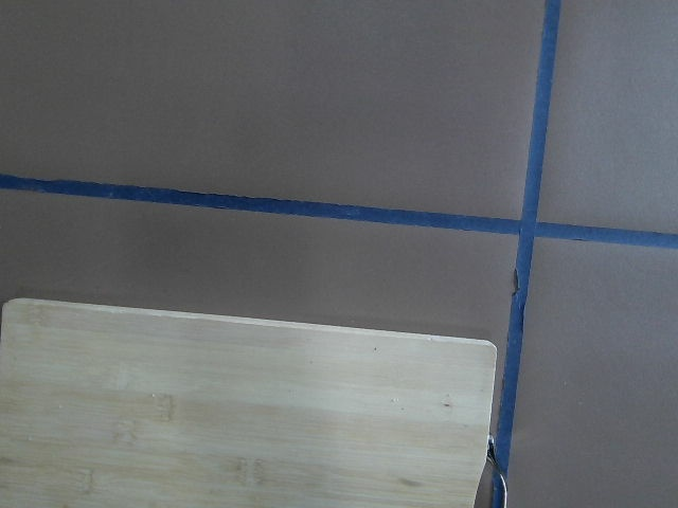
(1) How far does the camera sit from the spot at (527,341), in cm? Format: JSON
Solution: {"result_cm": 34.5}
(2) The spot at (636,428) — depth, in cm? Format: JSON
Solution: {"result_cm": 34.7}
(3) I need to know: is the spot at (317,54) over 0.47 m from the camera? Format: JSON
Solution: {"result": false}
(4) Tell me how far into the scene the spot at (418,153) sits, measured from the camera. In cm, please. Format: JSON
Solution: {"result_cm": 34.0}
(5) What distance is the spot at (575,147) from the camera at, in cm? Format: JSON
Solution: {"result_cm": 33.9}
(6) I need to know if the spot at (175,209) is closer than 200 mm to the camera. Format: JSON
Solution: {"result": false}
